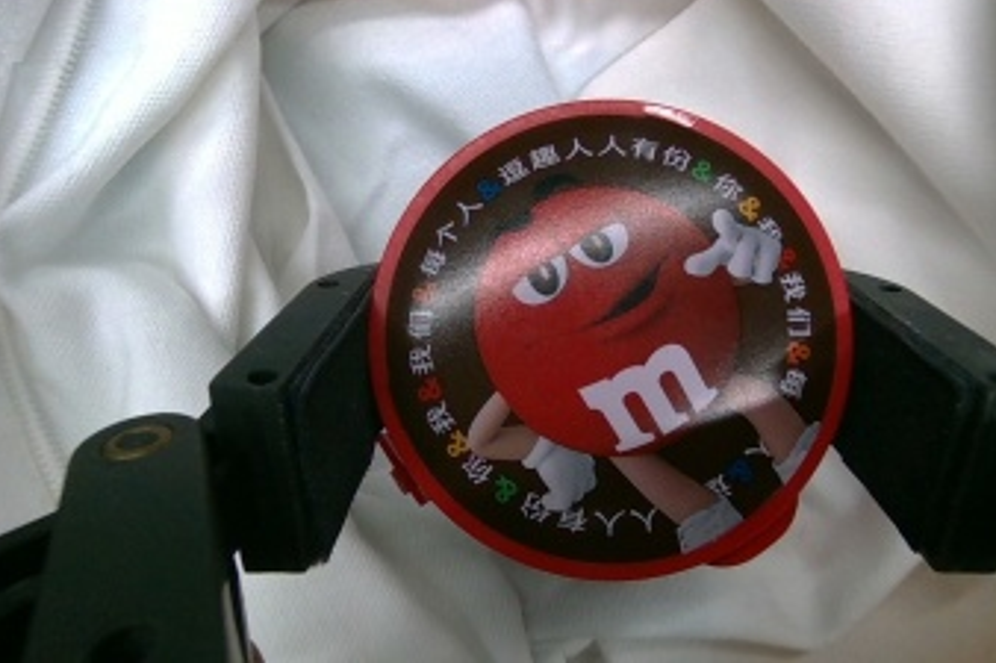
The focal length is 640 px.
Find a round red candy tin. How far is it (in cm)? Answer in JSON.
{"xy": [608, 322], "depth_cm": 8.6}
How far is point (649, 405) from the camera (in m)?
0.084
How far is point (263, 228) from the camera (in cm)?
15.0
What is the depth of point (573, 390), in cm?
8.4
